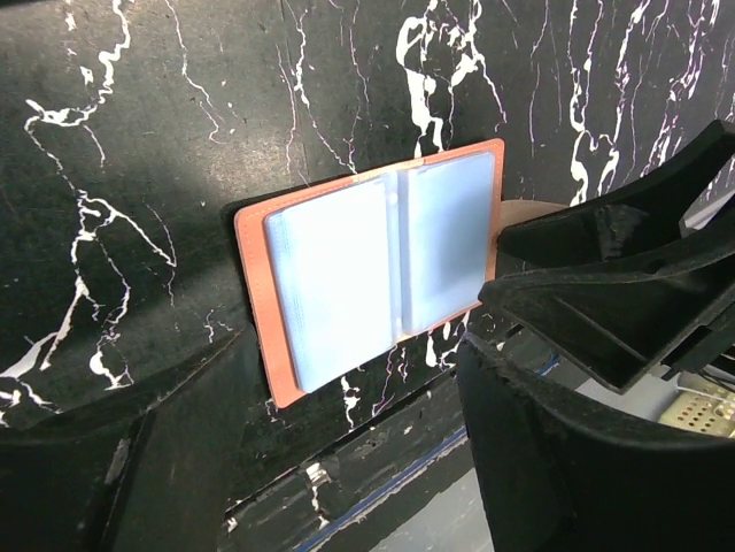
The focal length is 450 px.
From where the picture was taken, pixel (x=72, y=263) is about 15.3 cm away.
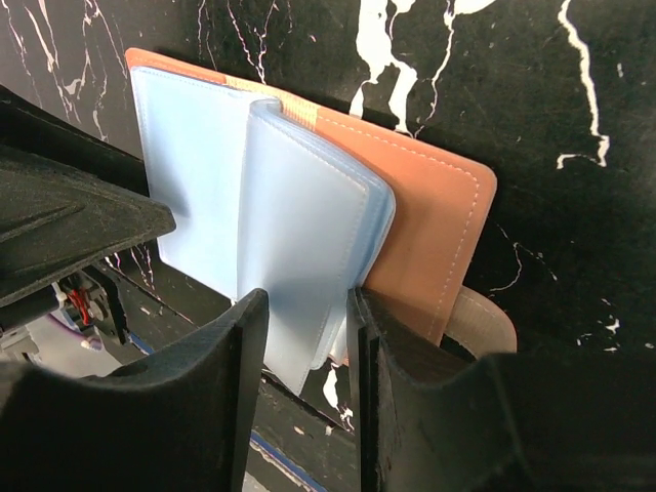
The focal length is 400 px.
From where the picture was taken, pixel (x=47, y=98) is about 24.4 cm away.
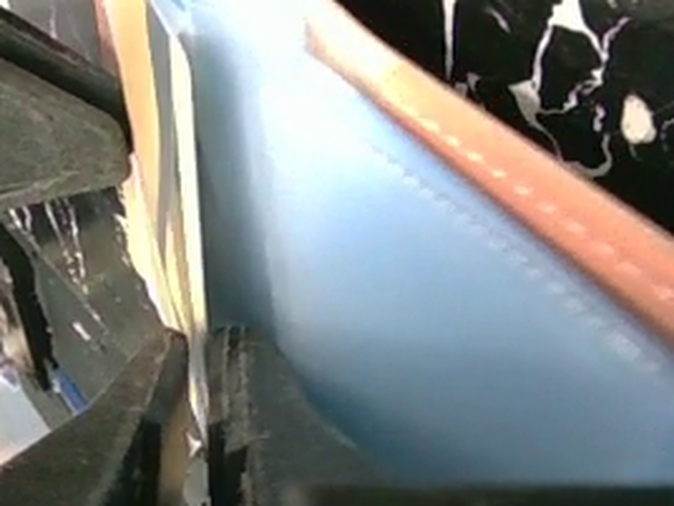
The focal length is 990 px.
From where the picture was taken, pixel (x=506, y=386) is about 12.3 cm away.
